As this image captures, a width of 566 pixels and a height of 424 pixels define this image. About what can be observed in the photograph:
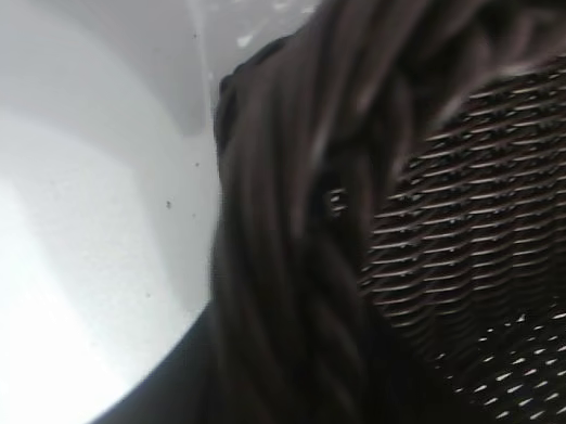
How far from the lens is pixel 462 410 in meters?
0.08

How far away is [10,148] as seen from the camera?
16.1cm

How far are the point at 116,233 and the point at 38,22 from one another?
0.07m

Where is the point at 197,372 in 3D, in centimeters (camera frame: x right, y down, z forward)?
(-1.3, 2.4, 8.6)

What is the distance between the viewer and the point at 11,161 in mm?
162

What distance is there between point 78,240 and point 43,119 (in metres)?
0.04

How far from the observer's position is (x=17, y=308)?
0.18m

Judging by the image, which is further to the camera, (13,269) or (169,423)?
(13,269)

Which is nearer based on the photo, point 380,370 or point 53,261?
point 380,370

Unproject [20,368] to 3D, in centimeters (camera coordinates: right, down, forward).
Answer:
(-8.6, 5.1, 18.6)

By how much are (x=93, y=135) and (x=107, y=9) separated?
3.6 centimetres

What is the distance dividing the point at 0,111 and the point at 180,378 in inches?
4.27

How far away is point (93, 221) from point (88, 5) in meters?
0.06

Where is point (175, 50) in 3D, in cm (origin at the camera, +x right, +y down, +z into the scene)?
(-3.2, -4.8, 16.7)

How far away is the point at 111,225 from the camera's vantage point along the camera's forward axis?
18.0 centimetres

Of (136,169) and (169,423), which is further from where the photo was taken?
(136,169)

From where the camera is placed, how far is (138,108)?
0.556 feet

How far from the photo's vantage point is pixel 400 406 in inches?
3.12

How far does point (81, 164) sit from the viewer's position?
170 mm

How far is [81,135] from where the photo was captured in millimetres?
167
